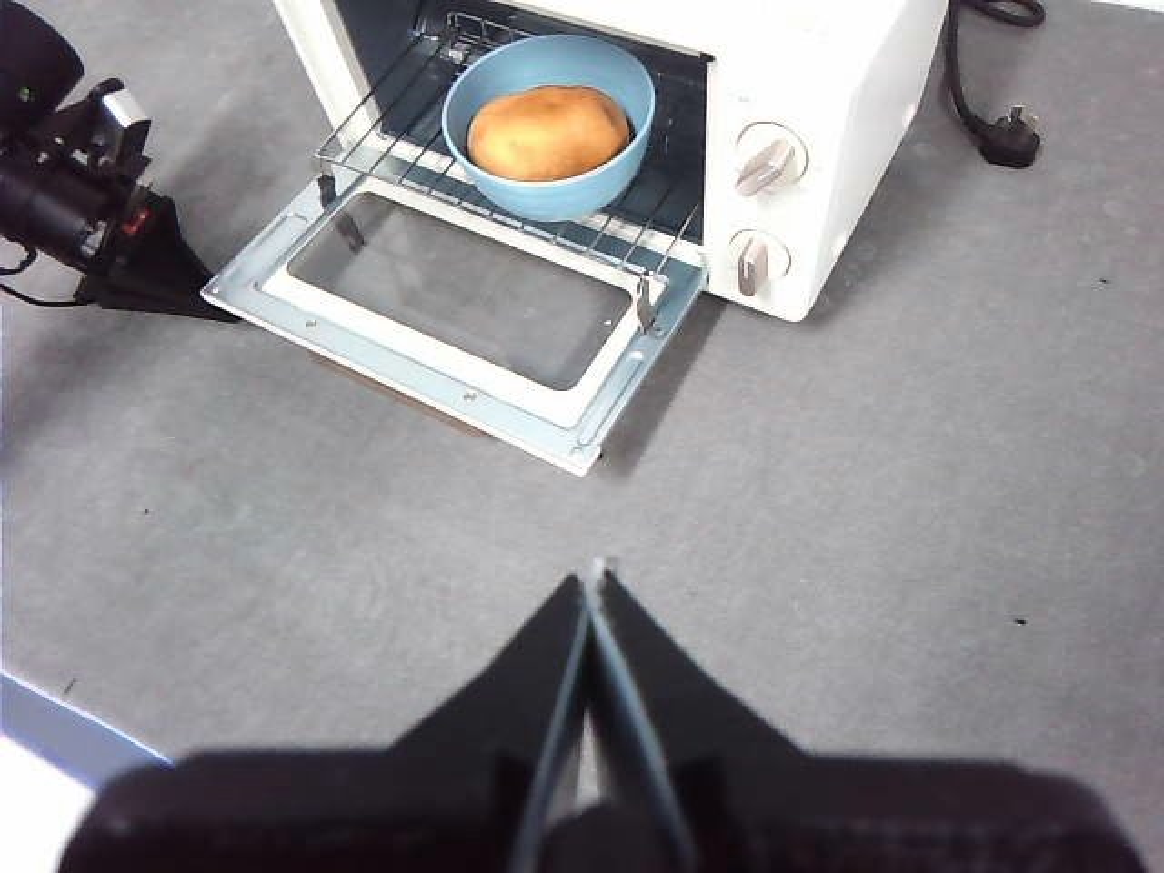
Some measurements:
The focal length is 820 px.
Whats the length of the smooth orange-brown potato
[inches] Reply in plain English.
Roughly 3.5 in.
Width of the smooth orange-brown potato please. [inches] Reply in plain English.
Somewhere near 2.1 in.
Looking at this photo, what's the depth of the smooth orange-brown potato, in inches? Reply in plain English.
I'd say 17.8 in.
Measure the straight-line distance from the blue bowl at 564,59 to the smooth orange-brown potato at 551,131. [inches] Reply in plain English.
Close to 2.4 in.
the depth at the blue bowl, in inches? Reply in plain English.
Depth: 19.0 in.
